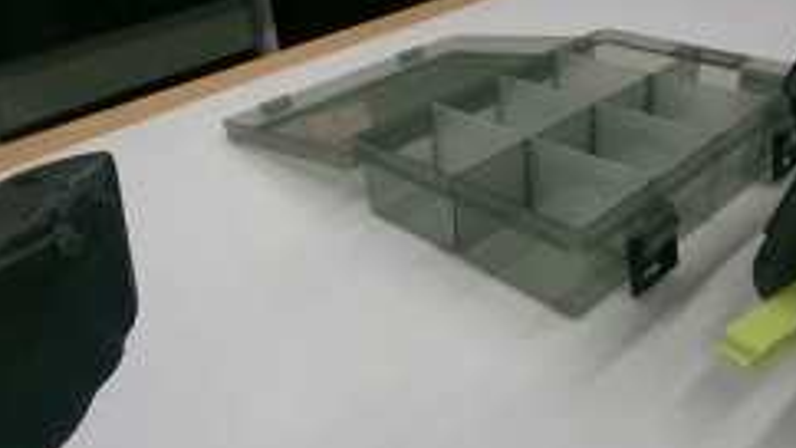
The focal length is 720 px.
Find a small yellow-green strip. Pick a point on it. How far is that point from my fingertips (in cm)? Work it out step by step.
Where the fingertips would meet: at (488, 220), depth ≈ 11.2 cm
Small yellow-green strip: at (771, 331), depth ≈ 20.6 cm
Ahead = object depth - fingertip depth = 20.6 - 11.2 = 9.4 cm
Right of the fingertips ≈ 9.0 cm
Down from the fingertips ≈ 3.4 cm
Total distance = √(ahead² + right² + down²) = √(9.4² + 9.0² + 3.4²) = 13.5 cm
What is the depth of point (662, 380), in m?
0.24
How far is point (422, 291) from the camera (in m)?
0.29
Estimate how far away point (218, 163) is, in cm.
42.2
